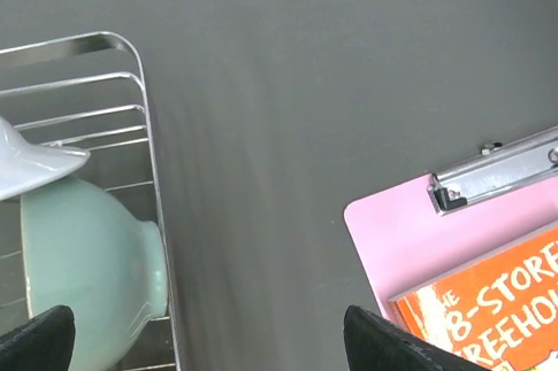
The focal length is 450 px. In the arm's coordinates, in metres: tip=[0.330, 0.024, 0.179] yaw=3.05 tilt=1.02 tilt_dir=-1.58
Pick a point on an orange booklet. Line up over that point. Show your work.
Orange booklet: at (507, 298)
Spot straight below the gripper: (240, 318)
Offset right in the image ≈ 0.163 m
Offset up in the image ≈ 0.013 m
Image right, in the arm's axes = (cos(yaw), sin(yaw)) = (cos(3.05), sin(3.05)) = (-0.996, 0.091)
Image up, in the arm's axes = (-sin(yaw), cos(yaw)) = (-0.091, -0.996)
Move = offset right × image right + offset up × image up = 0.163 × (-0.996, 0.091) + 0.013 × (-0.091, -0.996) = (-0.164, 0.002) m
Target = tip + move = (0.330, 0.024) + (-0.164, 0.002) = (0.166, 0.026) m
Length of the move = √((-0.164)² + 0.002²) = 0.164 m
Already lined up (within 0.02 m)? 0.164 ≥ 0.02, so no
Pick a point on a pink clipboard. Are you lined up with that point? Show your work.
Pink clipboard: at (404, 221)
Spot straight below the gripper: (240, 318)
Offset right in the image ≈ 0.111 m
Offset up in the image ≈ 0.066 m
Image right, in the arm's axes = (cos(yaw), sin(yaw)) = (cos(3.05), sin(3.05)) = (-0.996, 0.091)
Image up, in the arm's axes = (-sin(yaw), cos(yaw)) = (-0.091, -0.996)
Move = offset right × image right + offset up × image up = 0.111 × (-0.996, 0.091) + 0.066 × (-0.091, -0.996) = (-0.117, -0.056) m
Target = tip + move = (0.330, 0.024) + (-0.117, -0.056) = (0.213, -0.032) m
Length of the move = √((-0.117)² + (-0.056)²) = 0.130 m
Lined up (within 0.02 m)? 0.130 ≥ 0.02, so no
